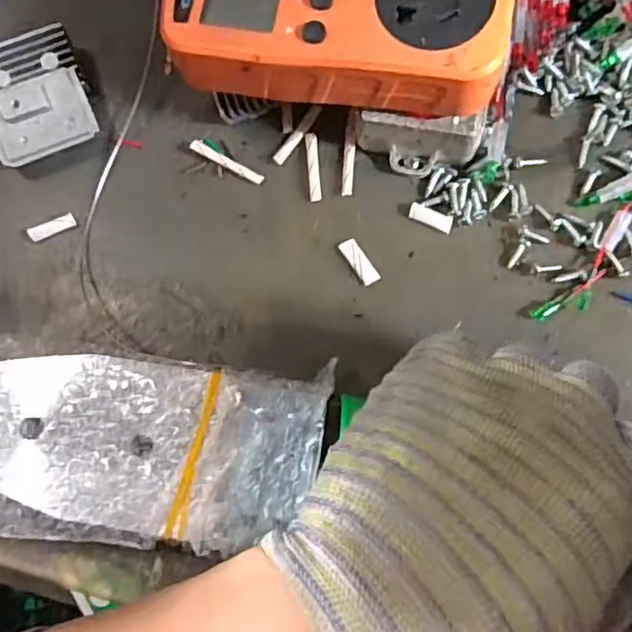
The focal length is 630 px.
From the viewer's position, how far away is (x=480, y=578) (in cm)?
16.3

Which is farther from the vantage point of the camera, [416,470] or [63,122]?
[63,122]

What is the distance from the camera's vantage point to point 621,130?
280mm

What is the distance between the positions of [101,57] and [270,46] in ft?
0.400

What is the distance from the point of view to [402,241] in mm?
278

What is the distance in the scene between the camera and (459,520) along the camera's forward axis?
170 millimetres

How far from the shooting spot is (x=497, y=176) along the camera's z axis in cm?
27.6

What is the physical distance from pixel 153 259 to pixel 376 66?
129 millimetres

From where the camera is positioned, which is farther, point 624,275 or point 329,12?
point 624,275

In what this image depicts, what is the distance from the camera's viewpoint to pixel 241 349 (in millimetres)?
274

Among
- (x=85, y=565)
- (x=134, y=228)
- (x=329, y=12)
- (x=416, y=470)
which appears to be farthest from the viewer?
(x=134, y=228)

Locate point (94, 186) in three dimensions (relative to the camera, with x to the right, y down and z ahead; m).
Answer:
(-0.103, -0.061, 0.291)

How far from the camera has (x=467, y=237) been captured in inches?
10.94

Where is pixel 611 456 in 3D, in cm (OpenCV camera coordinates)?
(8.4, 4.0, 18.2)

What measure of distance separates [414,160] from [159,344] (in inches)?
5.46

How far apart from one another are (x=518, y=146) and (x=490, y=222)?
39mm

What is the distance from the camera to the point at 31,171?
290 millimetres

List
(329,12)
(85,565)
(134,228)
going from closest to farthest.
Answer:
(329,12), (85,565), (134,228)

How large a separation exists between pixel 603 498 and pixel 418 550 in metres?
0.051

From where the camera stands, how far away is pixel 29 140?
0.281 m

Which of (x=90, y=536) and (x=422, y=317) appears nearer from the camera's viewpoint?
(x=90, y=536)

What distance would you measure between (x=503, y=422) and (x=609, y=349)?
0.109 m

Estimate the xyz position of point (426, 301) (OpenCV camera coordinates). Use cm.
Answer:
(4.8, -0.7, 27.4)
